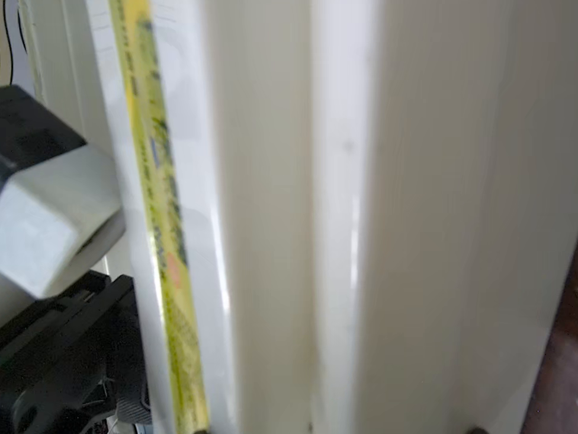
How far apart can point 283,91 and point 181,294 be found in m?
0.049

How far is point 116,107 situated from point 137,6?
0.030 meters

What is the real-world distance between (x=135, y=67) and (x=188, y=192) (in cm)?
2.6

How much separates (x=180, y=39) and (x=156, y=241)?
0.048m

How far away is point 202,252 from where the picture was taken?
0.072m

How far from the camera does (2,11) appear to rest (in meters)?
0.495

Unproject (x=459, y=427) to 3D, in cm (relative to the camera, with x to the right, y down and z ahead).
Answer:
(4.1, 4.7, 9.0)

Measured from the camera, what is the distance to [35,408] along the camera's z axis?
0.478 feet

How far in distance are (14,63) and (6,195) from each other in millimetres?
516

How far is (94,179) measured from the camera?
0.115m

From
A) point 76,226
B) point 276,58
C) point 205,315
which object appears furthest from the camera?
point 76,226

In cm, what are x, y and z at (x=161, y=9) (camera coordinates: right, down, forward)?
(-1.8, -2.8, 6.0)

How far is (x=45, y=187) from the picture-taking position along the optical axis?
0.351ft

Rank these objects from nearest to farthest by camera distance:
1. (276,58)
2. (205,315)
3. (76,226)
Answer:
(276,58), (205,315), (76,226)

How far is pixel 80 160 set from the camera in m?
0.116

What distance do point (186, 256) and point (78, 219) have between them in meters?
0.042

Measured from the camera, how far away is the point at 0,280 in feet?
0.411

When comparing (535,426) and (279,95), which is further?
(535,426)

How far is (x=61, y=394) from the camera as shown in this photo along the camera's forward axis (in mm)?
156

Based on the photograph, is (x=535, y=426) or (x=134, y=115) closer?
(x=134, y=115)

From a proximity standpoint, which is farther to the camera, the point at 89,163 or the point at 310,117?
the point at 89,163

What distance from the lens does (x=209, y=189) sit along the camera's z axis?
0.207ft

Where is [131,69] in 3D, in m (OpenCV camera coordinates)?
(-0.029, -0.026, 0.080)
